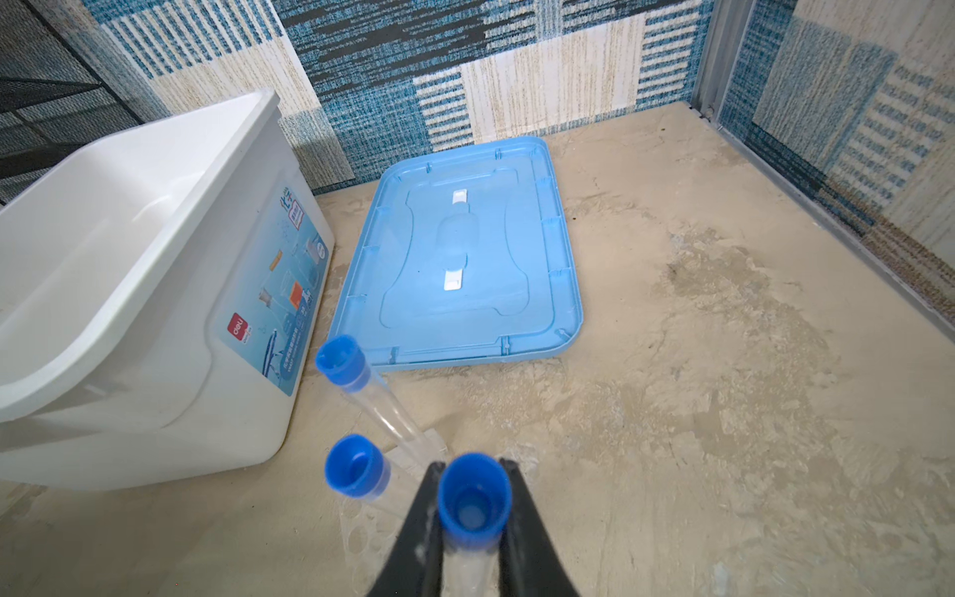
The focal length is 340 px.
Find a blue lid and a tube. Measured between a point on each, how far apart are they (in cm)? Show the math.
Blue lid: at (459, 291), depth ≈ 34.9 cm
Tube: at (353, 456), depth ≈ 10.7 cm
Offset across the image ≈ 5.6 cm
Depth offset = 34.9 − 10.7 = 24.2 cm
Distance = √(offset across the image² + depth offset²) = √(5.6² + 24.2²) = 24.8 cm
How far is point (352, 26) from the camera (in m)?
0.437
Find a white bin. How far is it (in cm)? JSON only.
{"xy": [167, 243], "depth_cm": 19.3}
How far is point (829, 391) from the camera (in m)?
0.232
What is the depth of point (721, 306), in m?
0.285
